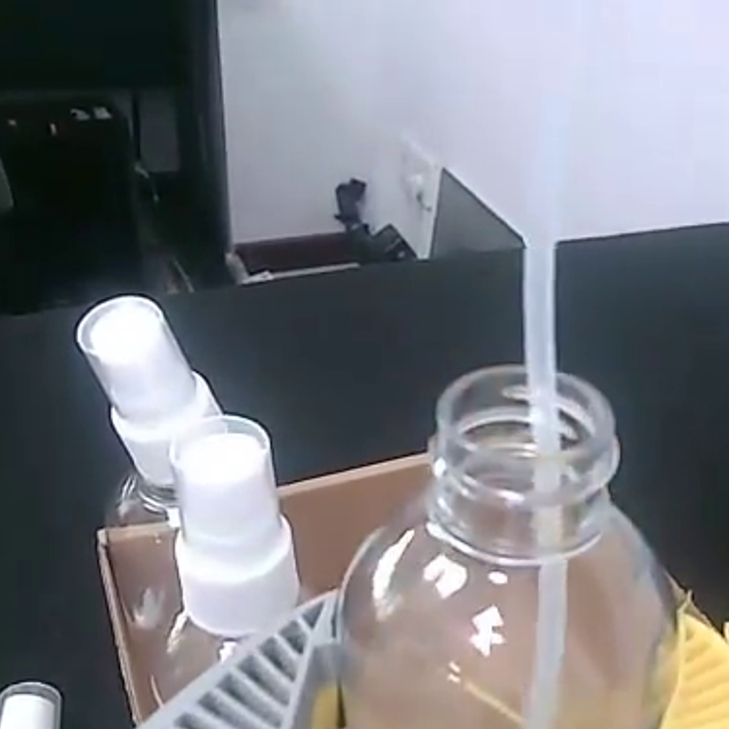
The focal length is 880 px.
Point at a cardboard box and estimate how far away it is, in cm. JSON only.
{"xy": [335, 510], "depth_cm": 31.5}
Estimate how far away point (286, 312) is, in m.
0.473
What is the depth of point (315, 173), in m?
1.803
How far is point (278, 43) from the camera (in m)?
1.668
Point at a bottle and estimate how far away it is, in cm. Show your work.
Position in the image: (440, 591)
Endpoints: (342, 654), (674, 645)
Apparent size = √((674 - 342)² + (654 - 645)²) = 332 px
Real size ≈ 4.1 cm
Distance = focal length × real size / apparent size = 880 × 4.1 / 332 = 10.9 cm
